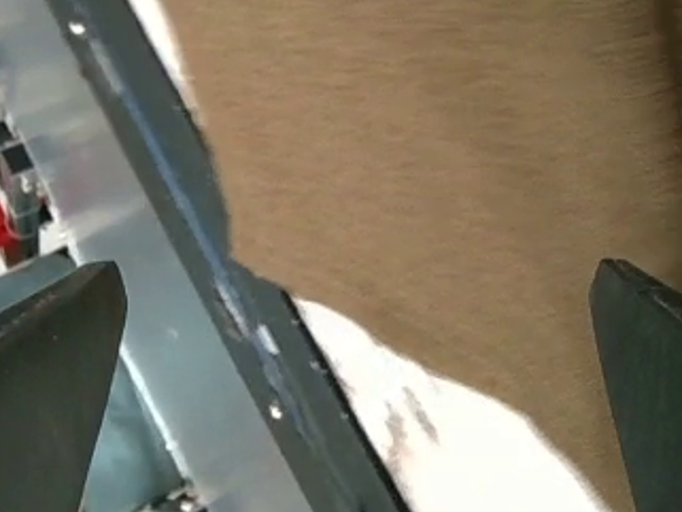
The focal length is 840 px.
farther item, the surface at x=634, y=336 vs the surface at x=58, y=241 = the surface at x=58, y=241
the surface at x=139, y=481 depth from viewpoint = 1082 mm
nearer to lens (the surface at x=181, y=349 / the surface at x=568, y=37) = the surface at x=568, y=37
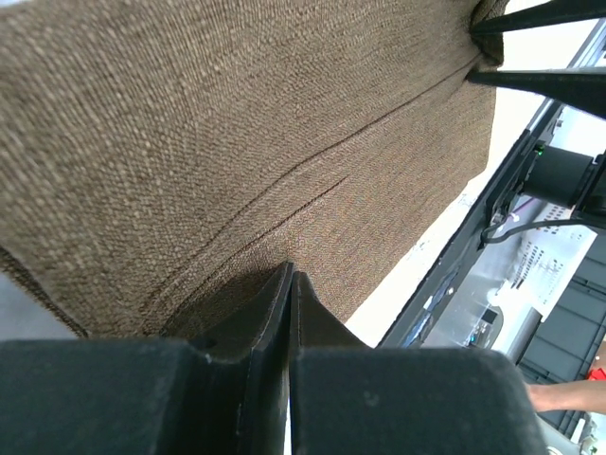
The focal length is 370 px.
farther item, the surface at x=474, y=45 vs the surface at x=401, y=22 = the surface at x=474, y=45
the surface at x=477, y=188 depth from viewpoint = 343 mm
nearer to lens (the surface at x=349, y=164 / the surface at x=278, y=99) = the surface at x=278, y=99
